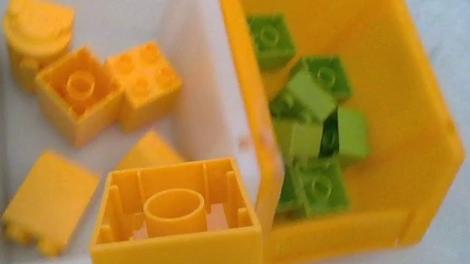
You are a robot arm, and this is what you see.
<question>which direction does the yellow brick at (150,83) need to be dragged to reach the yellow lego at (49,203), right or left?
(A) right
(B) left</question>
<answer>B</answer>
<question>pick one, left or right: which side of the yellow lego at (49,203) is the green brick at (269,31) on in the picture?
(A) right
(B) left</question>
<answer>A</answer>
<question>From what you can see, is the yellow lego at (49,203) too wide to fit between fingers opened to 7 centimetres?
(A) Yes
(B) No</question>
<answer>B</answer>
<question>For the yellow lego at (49,203) to reach the green brick at (269,31), which vertical direction in the image does it need to move?
(A) up
(B) down</question>
<answer>A</answer>
<question>The yellow brick at (150,83) won't move. To reach it, does the yellow lego at (49,203) go up or down in the image?
(A) up
(B) down</question>
<answer>A</answer>
